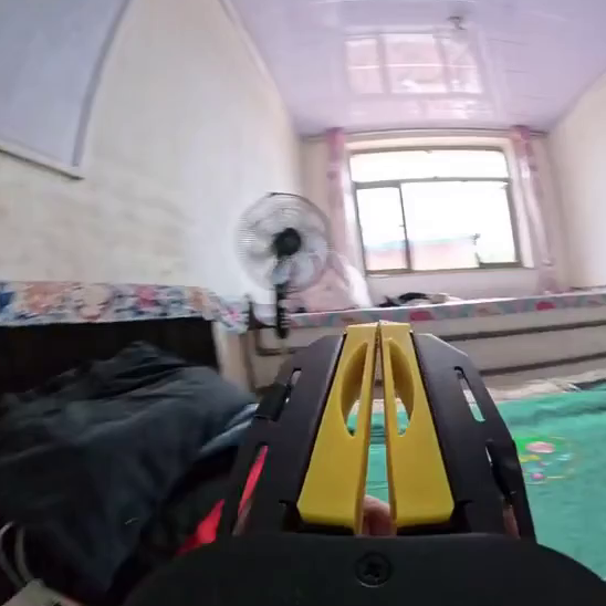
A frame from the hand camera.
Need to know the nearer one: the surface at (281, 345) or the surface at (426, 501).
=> the surface at (426, 501)
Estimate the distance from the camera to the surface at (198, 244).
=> 156.1 cm
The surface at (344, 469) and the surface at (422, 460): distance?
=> 1.9 cm
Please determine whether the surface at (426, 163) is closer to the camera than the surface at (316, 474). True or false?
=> false
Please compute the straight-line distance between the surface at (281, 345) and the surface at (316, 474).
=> 169.4 cm
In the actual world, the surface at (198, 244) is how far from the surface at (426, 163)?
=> 306.2 cm
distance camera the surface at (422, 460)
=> 6.5 cm
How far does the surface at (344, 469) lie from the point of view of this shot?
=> 6.8 cm
